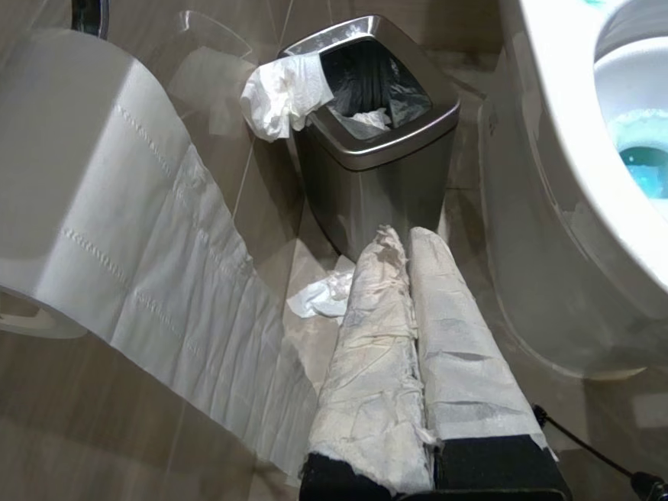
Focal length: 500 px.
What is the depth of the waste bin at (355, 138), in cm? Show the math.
Real span ~ 22.4 cm
Endpoints: (299, 158), (459, 104)
Apparent span = sqrt((459 - 299)**2 + (158 - 104)**2) = 169 px
Depth = focal length * real span / apparent span = 500 * 22.4 / 169 = 66.3 cm
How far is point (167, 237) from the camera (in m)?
0.21
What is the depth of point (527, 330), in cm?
70.9
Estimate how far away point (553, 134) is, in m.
0.42
